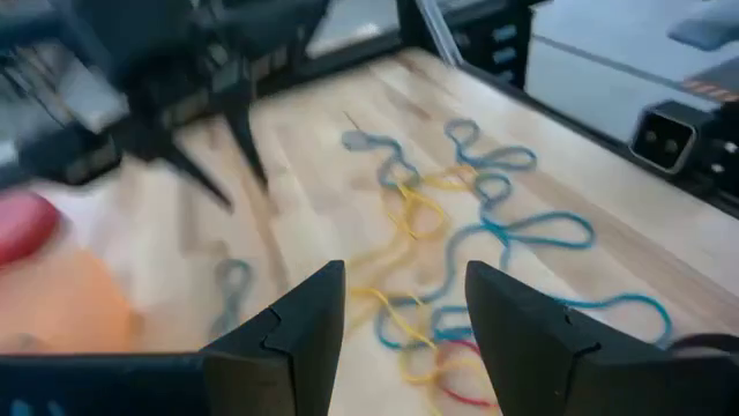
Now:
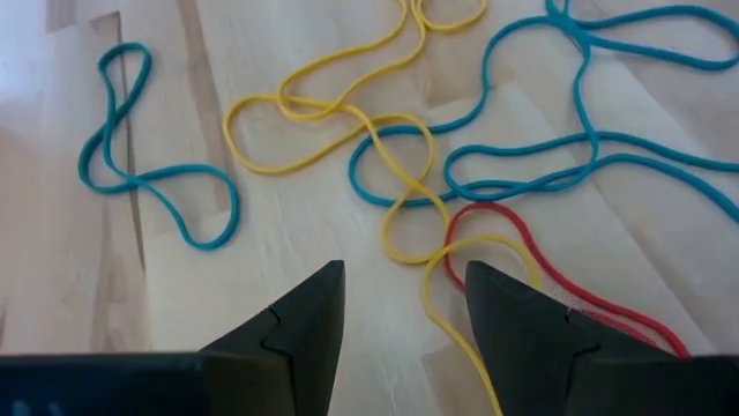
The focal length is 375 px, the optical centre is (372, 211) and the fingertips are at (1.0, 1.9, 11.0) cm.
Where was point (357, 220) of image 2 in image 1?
[383, 359]
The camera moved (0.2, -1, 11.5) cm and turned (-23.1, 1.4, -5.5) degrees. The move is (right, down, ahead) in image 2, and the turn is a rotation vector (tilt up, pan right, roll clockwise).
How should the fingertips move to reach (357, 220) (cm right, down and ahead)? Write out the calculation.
In image 1: (383, 359)
Lens distortion: small
Without the rotation = (383, 359) rotated by (23.1, -1.4, 5.5) degrees = (367, 201)
Disparity in y = 201 - 220 = -19 px
Pixels from centre = 201 - 211 = -10 px
Depth = (focal length * move down - pixels from centre * move ahead) / disparity = (375 * (-1) - (-10) * 11.5) / (-19) = (-375 - (-115)) / (-19) = -260 / (-19) = 13.7 cm
Right of the camera = (x - centre x) * depth / focal length = (357 - 372) * 13.7 / 375 = -0.5 cm
Down from the camera = (y - centre y) * depth / focal length = (220 - 211) * 13.7 / 375 = 0.3 cm
Offset = (right, down, depth) - fingertips = (-0.5, 0.3, 13.7) - (1.0, 1.9, 11.0) = (-1.5, -1.6, 2.7) cm
Would closing now pinch that exact spot? no
